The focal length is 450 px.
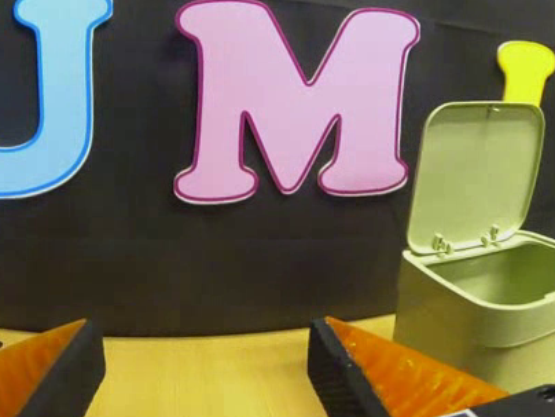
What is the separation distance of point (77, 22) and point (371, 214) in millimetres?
522

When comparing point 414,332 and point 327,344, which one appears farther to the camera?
point 414,332

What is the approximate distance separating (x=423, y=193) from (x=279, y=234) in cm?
24.9

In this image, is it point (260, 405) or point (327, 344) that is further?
point (260, 405)

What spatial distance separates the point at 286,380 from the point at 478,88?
59.1 cm

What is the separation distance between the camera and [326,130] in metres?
0.594

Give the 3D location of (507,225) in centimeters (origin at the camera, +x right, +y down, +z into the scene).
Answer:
(29.9, 3.7, 51.7)

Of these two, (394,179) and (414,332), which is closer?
(414,332)

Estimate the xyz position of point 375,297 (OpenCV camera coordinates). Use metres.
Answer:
(0.175, 0.182, 0.754)

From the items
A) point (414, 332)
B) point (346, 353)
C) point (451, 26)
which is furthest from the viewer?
point (451, 26)

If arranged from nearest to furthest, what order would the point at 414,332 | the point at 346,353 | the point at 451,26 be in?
the point at 346,353, the point at 414,332, the point at 451,26

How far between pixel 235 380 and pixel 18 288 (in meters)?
0.373

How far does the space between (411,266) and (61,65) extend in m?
0.482

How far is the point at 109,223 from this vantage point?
57.4 centimetres

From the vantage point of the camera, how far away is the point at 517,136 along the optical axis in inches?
18.86

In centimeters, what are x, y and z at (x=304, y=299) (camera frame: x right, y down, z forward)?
(4.8, 17.4, 72.8)

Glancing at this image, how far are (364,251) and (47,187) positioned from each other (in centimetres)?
49.0

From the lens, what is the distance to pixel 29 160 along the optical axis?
1.604 feet

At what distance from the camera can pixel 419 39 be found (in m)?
0.590

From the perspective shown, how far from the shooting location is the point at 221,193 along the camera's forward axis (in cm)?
58.9

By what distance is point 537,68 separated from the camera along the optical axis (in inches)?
26.13

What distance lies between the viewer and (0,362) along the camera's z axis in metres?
0.107

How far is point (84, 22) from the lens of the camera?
443 millimetres
